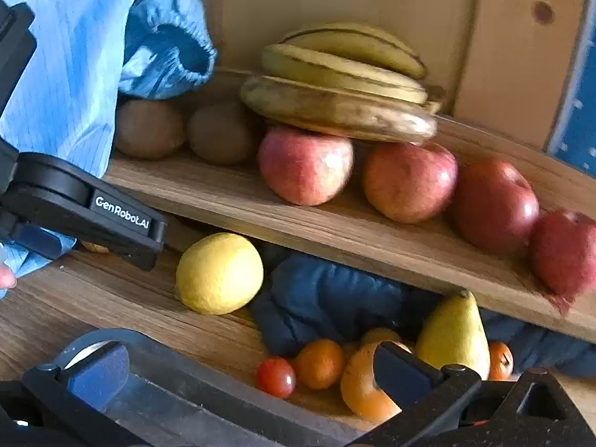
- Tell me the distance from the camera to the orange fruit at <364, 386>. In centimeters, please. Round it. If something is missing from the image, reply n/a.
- 19 cm
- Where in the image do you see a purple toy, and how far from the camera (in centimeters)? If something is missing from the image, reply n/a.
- n/a
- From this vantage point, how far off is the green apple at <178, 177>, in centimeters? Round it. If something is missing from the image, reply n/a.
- n/a
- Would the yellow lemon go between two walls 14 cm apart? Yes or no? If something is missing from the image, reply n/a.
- Yes
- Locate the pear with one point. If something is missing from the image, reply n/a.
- <452, 336>
